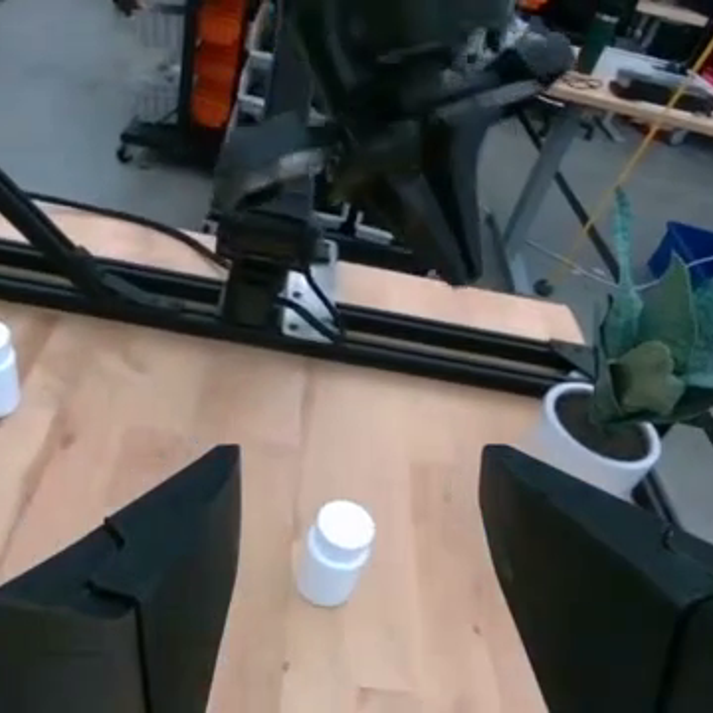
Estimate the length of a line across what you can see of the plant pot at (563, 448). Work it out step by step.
True size ≈ 8.9 cm
Opposite edges: (544, 411), (652, 465)
Size in pixels = √((652 − 544)² + (465 − 411)²) = 121 px
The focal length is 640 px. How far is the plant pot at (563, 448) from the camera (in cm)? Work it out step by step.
Depth = focal length × true size / size in pixels = 640 × 8.9 / 121 = 47.1 cm
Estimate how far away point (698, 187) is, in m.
3.652
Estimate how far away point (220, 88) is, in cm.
257.7
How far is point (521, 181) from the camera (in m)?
3.262
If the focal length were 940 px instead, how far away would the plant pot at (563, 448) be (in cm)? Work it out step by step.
Depth = focal length × true size / size in pixels = 940 × 8.9 / 121 = 69.1 cm
